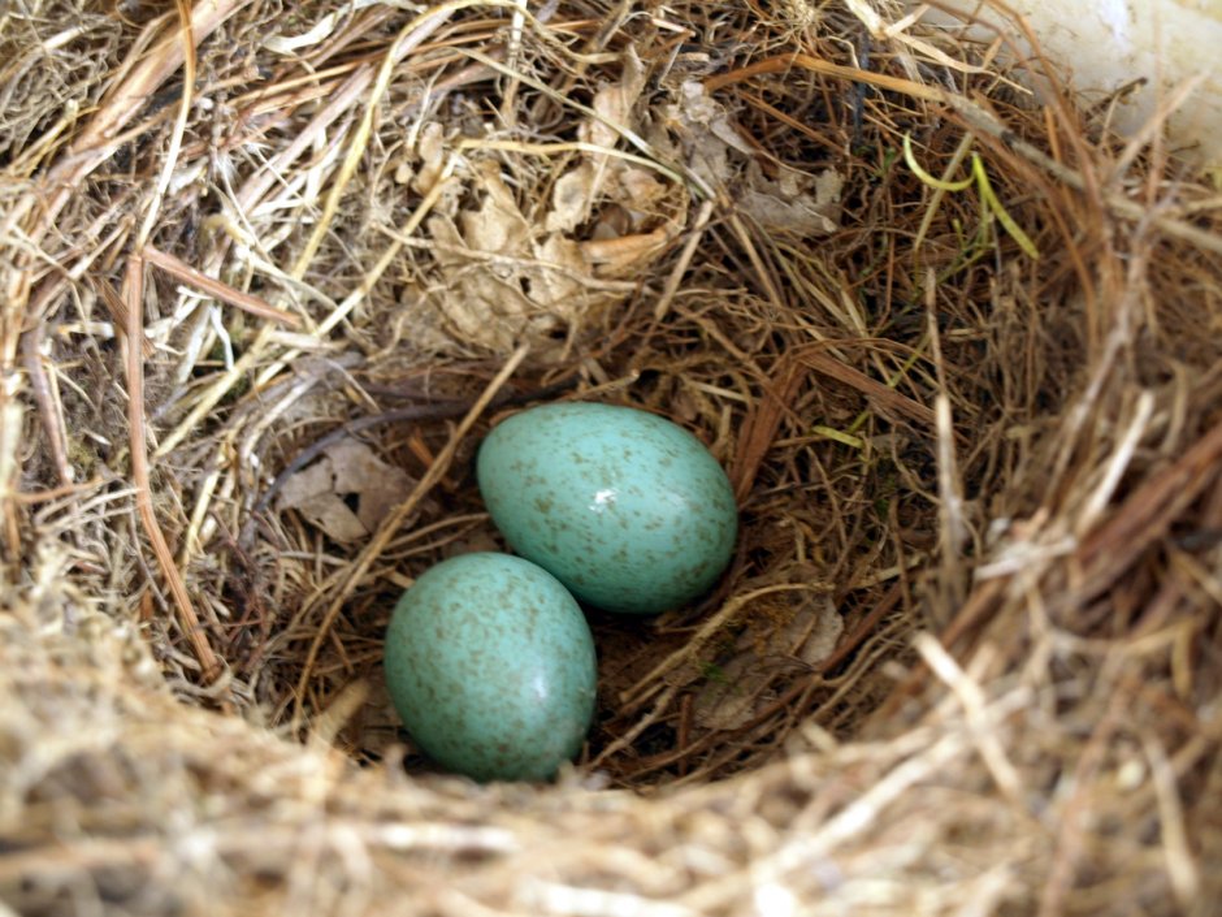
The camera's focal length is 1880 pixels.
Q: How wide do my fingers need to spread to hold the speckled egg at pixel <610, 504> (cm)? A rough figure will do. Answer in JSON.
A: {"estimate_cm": 2}
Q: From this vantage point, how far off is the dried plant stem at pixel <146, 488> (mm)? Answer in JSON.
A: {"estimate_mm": 189}
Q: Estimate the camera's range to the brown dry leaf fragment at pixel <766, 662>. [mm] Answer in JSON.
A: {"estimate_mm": 197}
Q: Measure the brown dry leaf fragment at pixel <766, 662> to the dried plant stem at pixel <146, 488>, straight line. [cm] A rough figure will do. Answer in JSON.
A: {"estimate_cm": 7}
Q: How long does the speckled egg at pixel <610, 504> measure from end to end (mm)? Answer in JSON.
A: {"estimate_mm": 28}
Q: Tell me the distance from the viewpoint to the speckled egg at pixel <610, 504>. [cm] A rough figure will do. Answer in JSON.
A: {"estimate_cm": 20}
